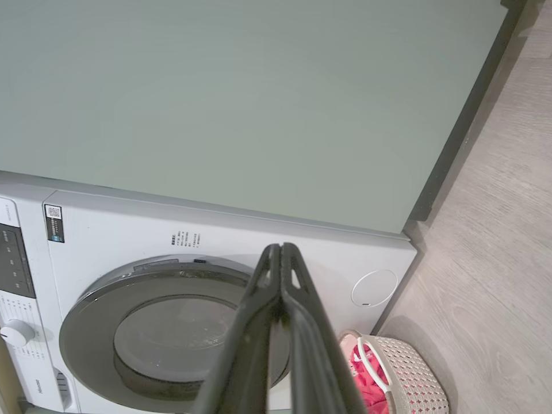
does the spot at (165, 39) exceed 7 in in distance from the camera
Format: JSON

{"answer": true}

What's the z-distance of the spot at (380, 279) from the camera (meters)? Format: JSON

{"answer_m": 0.633}

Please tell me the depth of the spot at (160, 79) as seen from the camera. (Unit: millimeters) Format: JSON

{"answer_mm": 411}

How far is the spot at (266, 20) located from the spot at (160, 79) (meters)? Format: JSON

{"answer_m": 0.168}

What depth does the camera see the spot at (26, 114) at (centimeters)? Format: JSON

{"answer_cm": 39.8}

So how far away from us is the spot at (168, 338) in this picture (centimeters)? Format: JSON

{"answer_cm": 64.4}

